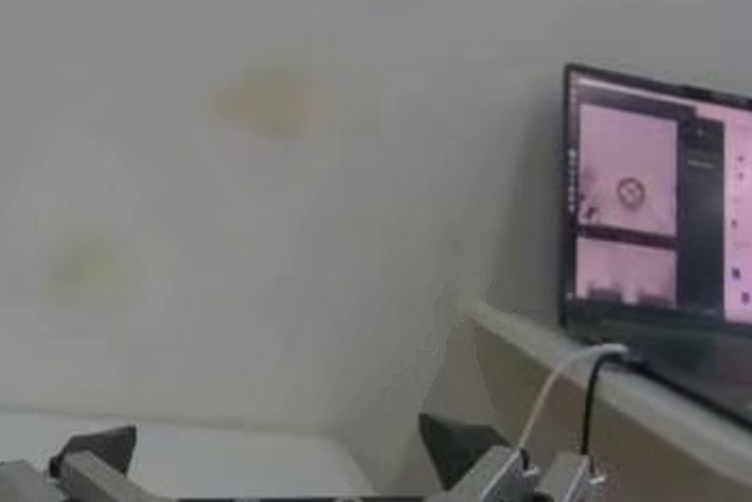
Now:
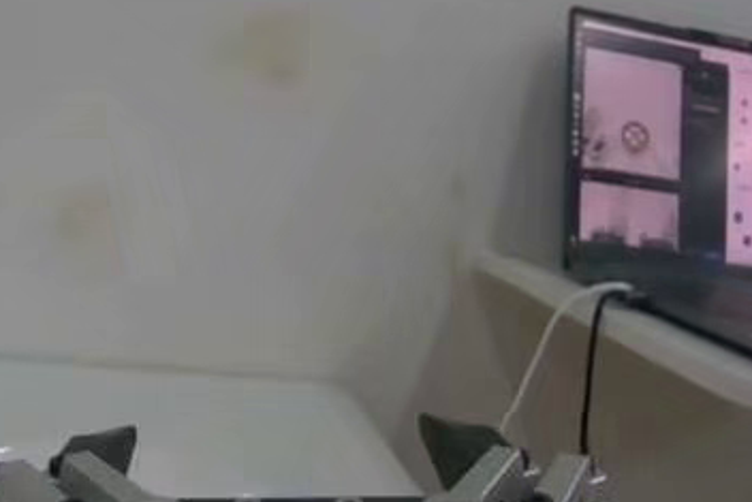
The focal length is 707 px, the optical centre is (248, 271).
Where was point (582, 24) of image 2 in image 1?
[576, 81]
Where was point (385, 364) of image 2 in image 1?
[382, 416]
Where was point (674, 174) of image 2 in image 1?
[670, 230]
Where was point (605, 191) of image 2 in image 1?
[602, 247]
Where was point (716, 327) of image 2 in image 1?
[713, 395]
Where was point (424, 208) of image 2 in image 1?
[420, 261]
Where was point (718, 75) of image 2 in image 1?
[714, 132]
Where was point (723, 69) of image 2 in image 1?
[718, 125]
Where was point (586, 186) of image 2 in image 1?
[582, 243]
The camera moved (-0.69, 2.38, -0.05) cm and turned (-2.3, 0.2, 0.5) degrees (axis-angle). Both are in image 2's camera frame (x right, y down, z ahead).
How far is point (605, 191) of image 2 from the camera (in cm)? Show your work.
Match in image 1: (602, 247)
Lens distortion: small
Corrected for the turn = (602, 247) rotated by (2.3, -0.2, -0.5) degrees = (599, 216)
Parallax in y = 216 - 191 = 25 px
Pixels from centre = 216 - 271 = -55 px
Depth = (focal length * move down - pixels from centre * move ahead) / parallax = (707 * 2.38 - (-55) * (-0.05)) / 25 = (1682.66 - 2.75) / 25 = 1679.91 / 25 = 67.2 cm
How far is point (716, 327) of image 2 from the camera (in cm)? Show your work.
Match in image 1: (713, 395)
Lens distortion: small
Corrected for the turn = (713, 395) rotated by (2.3, -0.2, -0.5) degrees = (708, 362)
Parallax in y = 362 - 327 = 35 px
Pixels from centre = 362 - 271 = 91 px
Depth = (focal length * move down - pixels from centre * move ahead) / parallax = (707 * 2.38 - 91 * (-0.05)) / 35 = (1682.66 - (-4.55)) / 35 = 1687.21 / 35 = 48.2 cm
